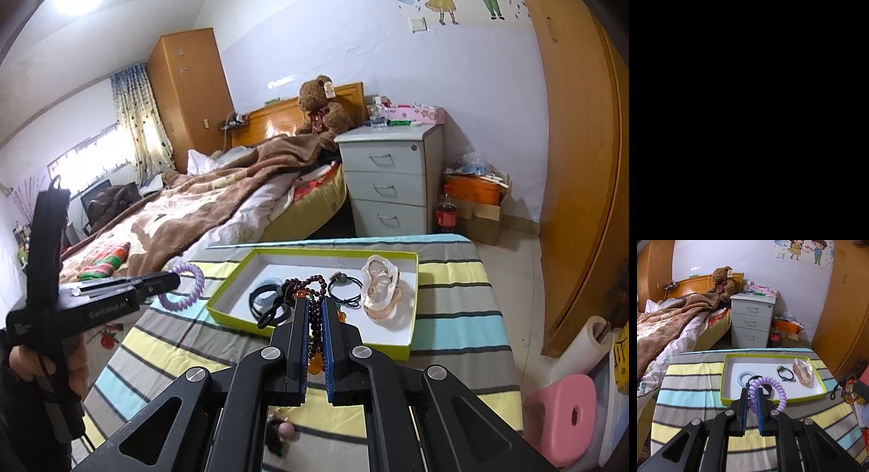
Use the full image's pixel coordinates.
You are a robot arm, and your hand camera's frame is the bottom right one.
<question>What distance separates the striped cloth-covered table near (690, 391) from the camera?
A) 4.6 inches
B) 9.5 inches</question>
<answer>B</answer>
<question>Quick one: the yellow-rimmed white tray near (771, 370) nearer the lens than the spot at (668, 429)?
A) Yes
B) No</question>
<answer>B</answer>
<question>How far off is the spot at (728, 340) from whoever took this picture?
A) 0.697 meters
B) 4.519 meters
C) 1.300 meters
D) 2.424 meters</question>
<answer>C</answer>
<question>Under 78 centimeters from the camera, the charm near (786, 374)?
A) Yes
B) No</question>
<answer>A</answer>
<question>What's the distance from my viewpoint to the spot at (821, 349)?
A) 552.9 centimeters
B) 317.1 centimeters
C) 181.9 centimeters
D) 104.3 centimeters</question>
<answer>D</answer>
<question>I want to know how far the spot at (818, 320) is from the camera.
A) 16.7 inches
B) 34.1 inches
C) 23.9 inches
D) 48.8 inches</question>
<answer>D</answer>
